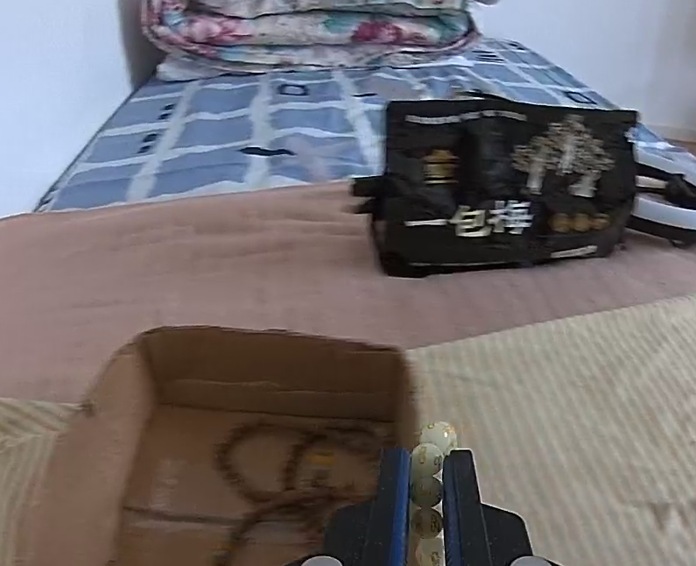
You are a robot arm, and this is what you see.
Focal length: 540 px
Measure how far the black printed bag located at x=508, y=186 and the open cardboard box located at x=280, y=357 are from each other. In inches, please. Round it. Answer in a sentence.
distance from the black printed bag located at x=508, y=186 to the open cardboard box located at x=280, y=357 is roughly 10 inches
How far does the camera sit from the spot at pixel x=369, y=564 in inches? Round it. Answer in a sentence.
The image puts the spot at pixel x=369, y=564 at a depth of 3 inches.
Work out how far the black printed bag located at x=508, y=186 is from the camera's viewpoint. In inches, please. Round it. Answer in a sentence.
In this image, the depth of the black printed bag located at x=508, y=186 is roughly 17 inches.
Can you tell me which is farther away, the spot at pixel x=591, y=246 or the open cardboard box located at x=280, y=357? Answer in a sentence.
Of the spot at pixel x=591, y=246 and the open cardboard box located at x=280, y=357, the one farther from the camera is the spot at pixel x=591, y=246.
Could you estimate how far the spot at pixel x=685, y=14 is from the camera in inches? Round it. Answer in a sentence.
Along the camera's viewing axis, the spot at pixel x=685, y=14 is 59 inches out.
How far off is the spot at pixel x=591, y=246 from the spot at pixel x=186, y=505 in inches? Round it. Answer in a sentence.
The 3D distance between the spot at pixel x=186, y=505 and the spot at pixel x=591, y=246 comes to 16 inches.
